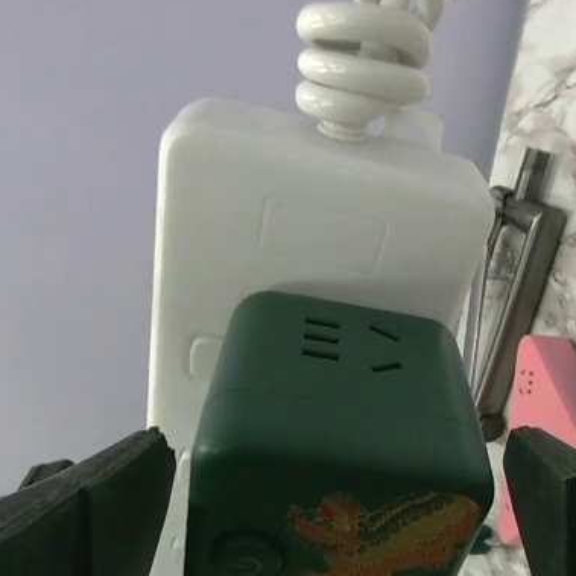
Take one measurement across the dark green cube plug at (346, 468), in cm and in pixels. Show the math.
Actual size ≈ 5.4 cm
Opposite edges: (193, 451), (493, 486)
Size in the image = √((493 - 193)² + (486 - 451)²) = 302 px
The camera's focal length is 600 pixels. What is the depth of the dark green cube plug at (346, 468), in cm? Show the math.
Depth = focal length × actual size / size in the image = 600 × 5.4 / 302 = 10.7 cm
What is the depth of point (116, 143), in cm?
51.7
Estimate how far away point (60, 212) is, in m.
0.520
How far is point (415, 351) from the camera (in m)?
0.134
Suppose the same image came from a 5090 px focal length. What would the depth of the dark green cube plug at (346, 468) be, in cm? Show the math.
Depth = focal length × actual size / size in the image = 5090 × 5.4 / 302 = 91.0 cm
